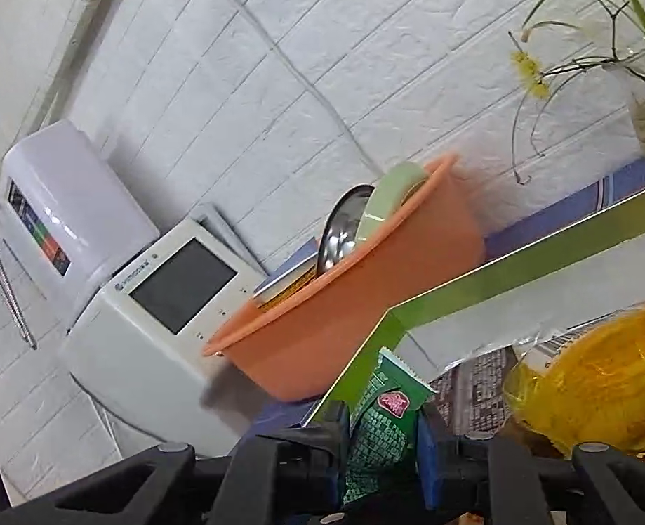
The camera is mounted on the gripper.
How far is the spot at pixel [178, 139] from where the picture was taken, in centimetres? Tell me briefly.
Estimated at 81.3 cm.
Compute the depth of the spot at pixel [149, 110] in camera coordinates. (in centimetres) Tell me briefly.
81.1 cm.
From the camera's point of view, how much farther is the spot at pixel [626, 258] than the spot at pixel [632, 320], in centimetres? Tell me briefly.
Roughly 10.1 cm farther from the camera.
Tell me the distance from the camera to the spot at pixel [38, 362]. (in centimetres) Tell me briefly.
About 100.7 cm from the camera.
Can you tell if the spot at pixel [190, 227] is closer to the camera than the spot at pixel [602, 355]? (yes/no)
No
